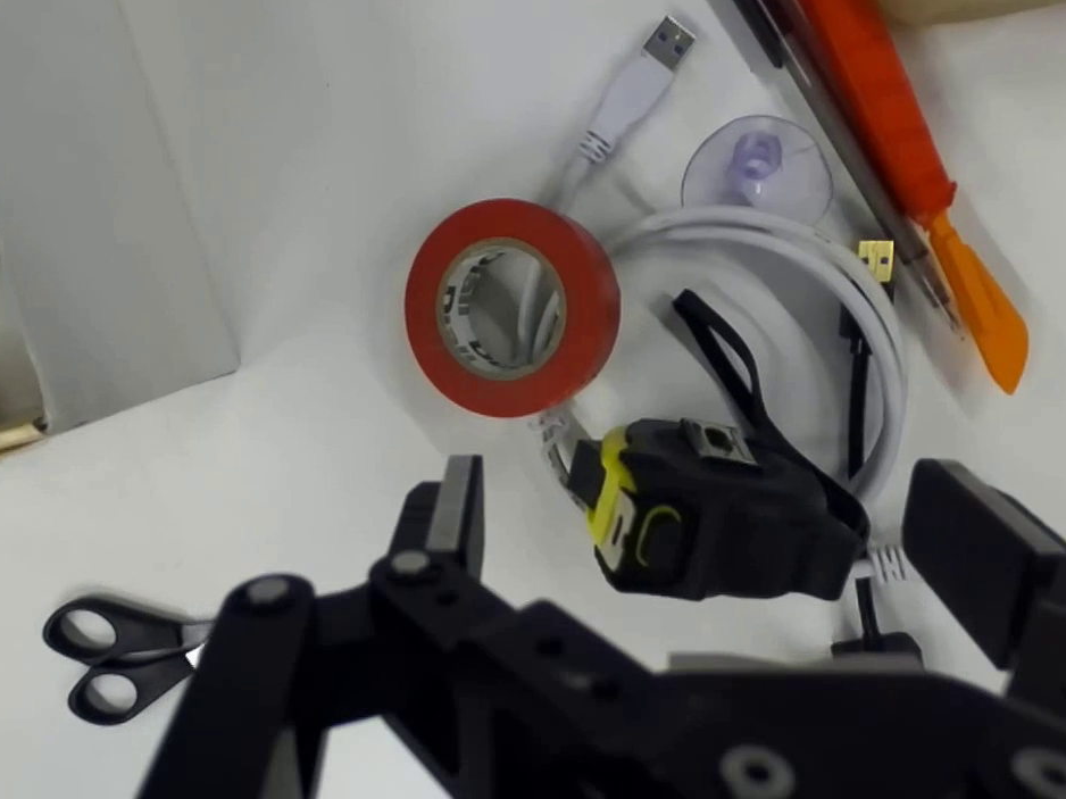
[request] Does a 20cm opening suffice to grasp the round red tape roll seen at 491,229 across its width?
Options: No | Yes
[reply] Yes
[request] Estimate depth: the round red tape roll seen at 491,229.
Options: 23.2cm | 7.2cm | 41.7cm | 12.9cm
[reply] 23.2cm
